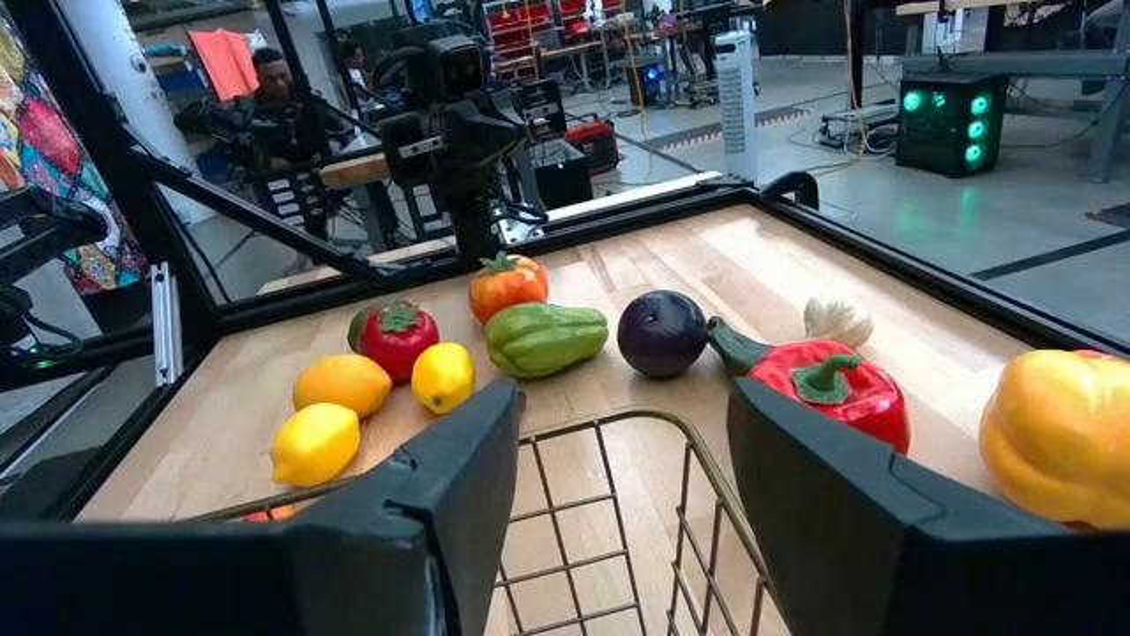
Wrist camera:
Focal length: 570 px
In the photo, the yellow pepper at pixel (1056,408) appears, relative to the green pepper at pixel (542,336), more to the right.
For the garlic at pixel (837,317) to get to the green pepper at pixel (542,336), it must be dragged across the image to the left.
Horizontal move in the image needed to bring the dark fruit at pixel (661,334) to the garlic at pixel (837,317): right.
the depth move for the yellow pepper at pixel (1056,408) to reach the green pepper at pixel (542,336), relative to the camera, is farther
the depth move for the dark fruit at pixel (661,334) to reach the yellow pepper at pixel (1056,408), relative to the camera, is closer
